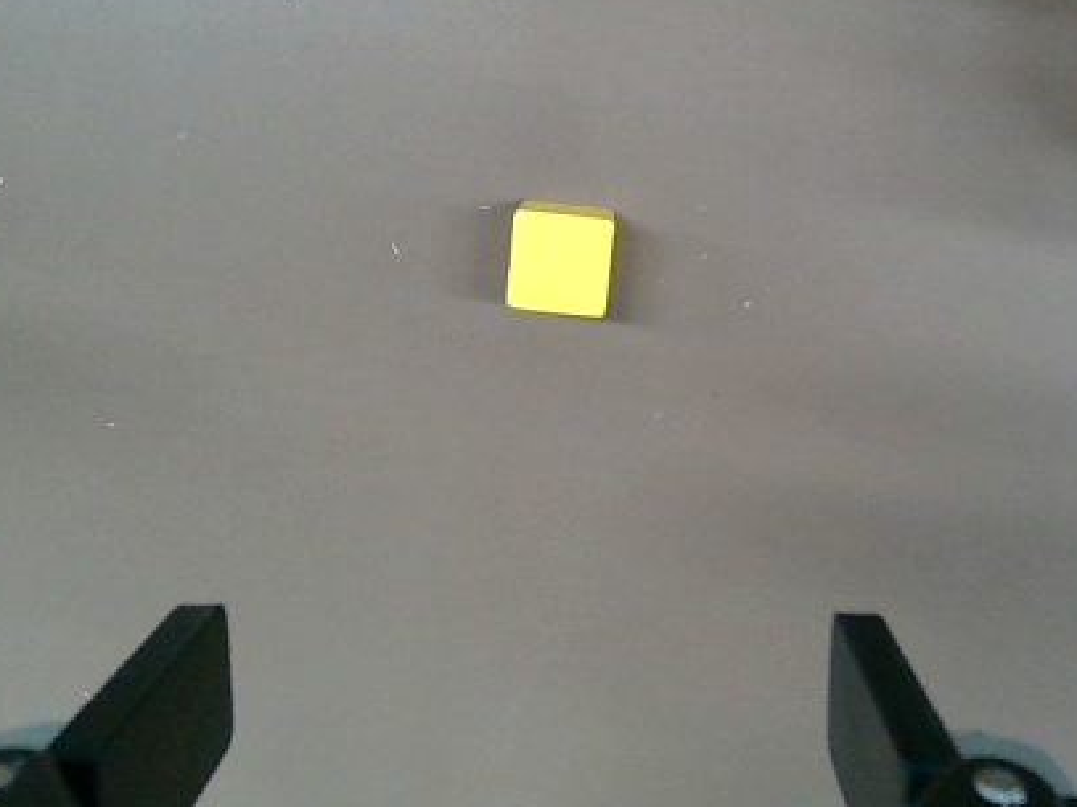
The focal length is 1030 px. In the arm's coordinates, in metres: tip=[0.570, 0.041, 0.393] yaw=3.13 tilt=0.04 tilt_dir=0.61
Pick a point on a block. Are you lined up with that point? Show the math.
Block: pixel (562, 260)
Going straight down, the gripper lands at: (599, 290)
Gap right in the picture ≈ -0.018 m
Gap up in the picture ≈ 0.016 m
Picture right, in the arm's axes = (cos(yaw), sin(yaw)) = (cos(3.13), sin(3.13)) = (-1.000, 0.012)
Picture up, in the arm's axes = (-sin(yaw), cos(yaw)) = (-0.012, -1.000)
Move = gap right × picture right + gap up × picture up = -0.018 × (-1.000, 0.012) + 0.016 × (-0.012, -1.000) = (0.018, -0.016) m
Goal = tip + move = (0.570, 0.041) + (0.018, -0.016) = (0.588, 0.025) m
Distance to move = √(0.018² + (-0.016)²) = 0.024 m
Lined up (within 0.02 m)? 0.024 ≥ 0.02, so no
